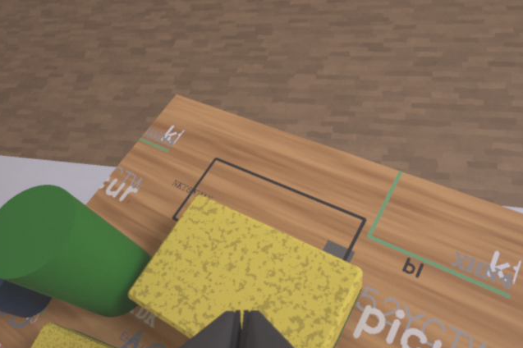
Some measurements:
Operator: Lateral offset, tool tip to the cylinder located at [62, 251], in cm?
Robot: 7.8 centimetres to the left.
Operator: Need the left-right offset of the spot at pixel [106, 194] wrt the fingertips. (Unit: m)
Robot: About 0.106 metres to the left.
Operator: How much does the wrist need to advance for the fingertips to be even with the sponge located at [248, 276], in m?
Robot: Looks like 0.057 metres.
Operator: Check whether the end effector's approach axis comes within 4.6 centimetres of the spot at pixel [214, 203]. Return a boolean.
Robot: True
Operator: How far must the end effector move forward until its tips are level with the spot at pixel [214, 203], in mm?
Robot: The spot at pixel [214, 203] is 90 millimetres ahead.
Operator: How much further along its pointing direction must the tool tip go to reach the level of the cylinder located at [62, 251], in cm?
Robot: Something like 3.7 centimetres.
